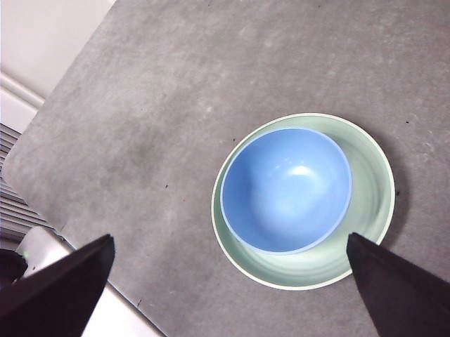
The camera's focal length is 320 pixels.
Operator: how far sideways is the bowl at (287, 189) from the tool tip
Robot: Right 66 millimeters
Operator: how far forward along the approach axis is the plate at (369, 168) relative to the finger tips
Robot: About 213 millimeters
Operator: What lateral correction lines the TCP up with the plate at (369, 168)?
Robot: Right 148 millimeters
